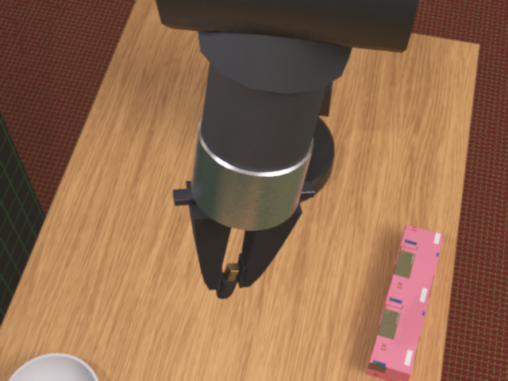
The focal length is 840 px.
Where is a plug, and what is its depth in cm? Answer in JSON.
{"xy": [228, 281], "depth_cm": 60.7}
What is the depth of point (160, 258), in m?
1.010
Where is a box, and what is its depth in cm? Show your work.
Pixel: (405, 305)
Endpoints: (385, 299), (425, 310)
Span in the image = sqrt((425 - 385)**2 + (310 - 299)**2) = 41 px
Actual span ~ 4.6 cm
Depth = focal length * actual span / span in the image = 840 * 4.6 / 41 = 94.2 cm
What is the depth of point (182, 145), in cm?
109.7
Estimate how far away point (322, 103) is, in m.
0.884
